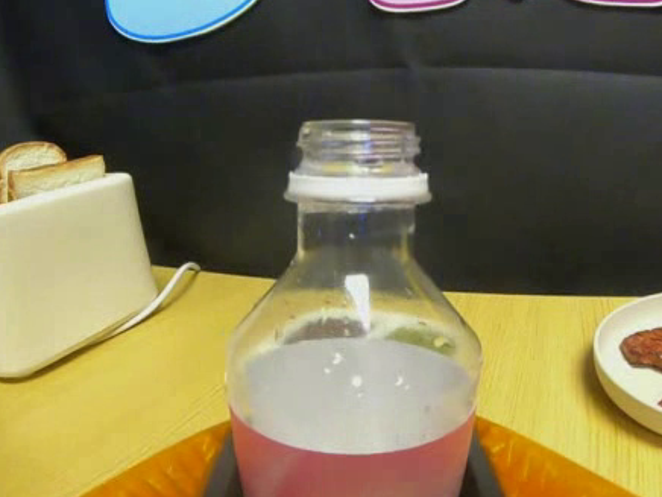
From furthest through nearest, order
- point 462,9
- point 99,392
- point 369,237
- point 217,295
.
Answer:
point 217,295 → point 462,9 → point 99,392 → point 369,237

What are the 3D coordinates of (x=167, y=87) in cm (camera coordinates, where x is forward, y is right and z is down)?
(59.6, -21.7, -23.8)

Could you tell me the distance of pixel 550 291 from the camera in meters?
0.501

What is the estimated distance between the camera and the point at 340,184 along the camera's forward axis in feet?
0.324

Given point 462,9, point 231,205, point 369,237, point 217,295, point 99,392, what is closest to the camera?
point 369,237

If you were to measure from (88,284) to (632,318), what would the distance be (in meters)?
0.462

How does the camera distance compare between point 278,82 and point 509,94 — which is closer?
point 509,94

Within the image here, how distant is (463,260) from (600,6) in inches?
13.56

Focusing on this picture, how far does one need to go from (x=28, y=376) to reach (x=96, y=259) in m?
0.140

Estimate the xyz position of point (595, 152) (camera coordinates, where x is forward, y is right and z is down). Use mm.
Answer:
(440, 264, -107)

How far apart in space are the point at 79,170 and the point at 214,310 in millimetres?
205

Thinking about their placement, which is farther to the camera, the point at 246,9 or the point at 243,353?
the point at 246,9

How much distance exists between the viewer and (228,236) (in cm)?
62.8

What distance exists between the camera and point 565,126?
1.453ft

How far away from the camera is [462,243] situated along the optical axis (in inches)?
20.47

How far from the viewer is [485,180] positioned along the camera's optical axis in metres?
0.489

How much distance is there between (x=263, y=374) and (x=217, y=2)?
586 mm

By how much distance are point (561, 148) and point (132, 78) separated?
1.820 feet

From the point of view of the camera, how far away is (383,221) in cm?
10.1

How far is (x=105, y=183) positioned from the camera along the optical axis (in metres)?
0.433

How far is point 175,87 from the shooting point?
0.592m

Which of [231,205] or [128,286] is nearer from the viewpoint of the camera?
[128,286]

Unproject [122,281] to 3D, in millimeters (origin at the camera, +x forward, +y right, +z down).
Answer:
(455, -203, 39)
